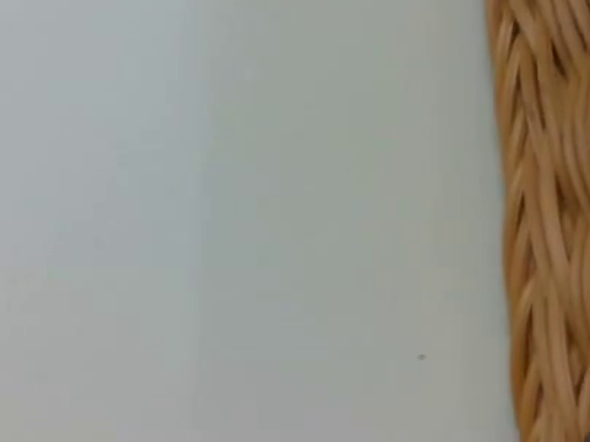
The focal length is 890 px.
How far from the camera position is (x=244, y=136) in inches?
6.51

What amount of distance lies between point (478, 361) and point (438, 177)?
37 millimetres

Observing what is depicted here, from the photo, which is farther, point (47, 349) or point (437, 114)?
point (437, 114)

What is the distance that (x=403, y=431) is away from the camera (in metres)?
0.165

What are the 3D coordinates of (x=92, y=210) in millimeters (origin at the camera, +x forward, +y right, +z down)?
(153, -34, -2)

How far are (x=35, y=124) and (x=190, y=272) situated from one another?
3.5 centimetres

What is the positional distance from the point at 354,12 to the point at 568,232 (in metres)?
0.063

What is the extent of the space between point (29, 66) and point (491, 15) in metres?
0.084

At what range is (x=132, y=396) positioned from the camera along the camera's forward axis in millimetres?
149

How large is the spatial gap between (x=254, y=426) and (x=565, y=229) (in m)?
0.063

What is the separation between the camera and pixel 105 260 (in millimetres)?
152

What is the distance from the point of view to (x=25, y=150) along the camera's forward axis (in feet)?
0.495

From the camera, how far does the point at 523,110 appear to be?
16.2 centimetres

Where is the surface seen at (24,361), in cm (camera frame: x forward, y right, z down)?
(14.4, -4.2, 2.2)

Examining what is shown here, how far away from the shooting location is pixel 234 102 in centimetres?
16.6

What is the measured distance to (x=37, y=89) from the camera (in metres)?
0.154

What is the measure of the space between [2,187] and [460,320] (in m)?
0.086

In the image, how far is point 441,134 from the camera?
0.588 ft

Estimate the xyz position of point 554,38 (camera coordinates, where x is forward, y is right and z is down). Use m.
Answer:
(0.154, 0.045, -0.032)
